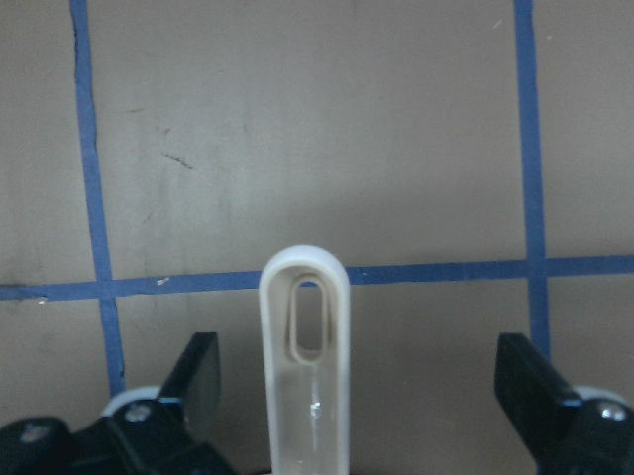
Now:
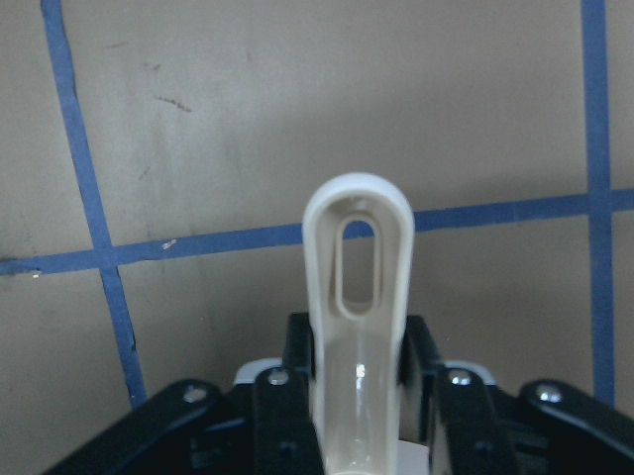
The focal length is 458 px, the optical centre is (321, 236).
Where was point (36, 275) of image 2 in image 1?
[41, 301]
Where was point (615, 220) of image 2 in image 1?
[550, 284]
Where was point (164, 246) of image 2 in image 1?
[159, 283]
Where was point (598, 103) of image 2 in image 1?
[536, 184]
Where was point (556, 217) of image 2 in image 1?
[499, 278]
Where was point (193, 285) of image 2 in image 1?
[180, 319]
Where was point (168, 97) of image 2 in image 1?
[174, 156]
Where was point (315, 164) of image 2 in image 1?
[295, 220]
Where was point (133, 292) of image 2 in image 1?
[126, 322]
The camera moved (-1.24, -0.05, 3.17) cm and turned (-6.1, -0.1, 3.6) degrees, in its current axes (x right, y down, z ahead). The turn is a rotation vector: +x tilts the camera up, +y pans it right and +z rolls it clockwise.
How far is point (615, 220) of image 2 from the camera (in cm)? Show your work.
In image 1: (550, 284)
Lens distortion: small
With the camera's turn undone = (550, 284) rotated by (6.1, 0.1, -3.6) degrees = (551, 221)
Shift in x = 551 − 615 = -64 px
Pixels from centre = 551 − 321 = 230 px
Depth = (focal length × move right − pixels from centre × move ahead) / shift = (458 × (-1.24) − 230 × 3.17) / (-64) = (-567.92 − 729.1) / (-64) = -1297.02 / (-64) = 20.3 cm
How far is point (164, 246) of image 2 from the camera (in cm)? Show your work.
In image 1: (159, 283)
Lens distortion: small
With the camera's turn undone = (159, 283) rotated by (6.1, 0.1, -3.6) degrees = (163, 244)
Shift in y = 244 − 246 = -2 px, too small to triangulate
Depth by eye ≈ 22.4 cm
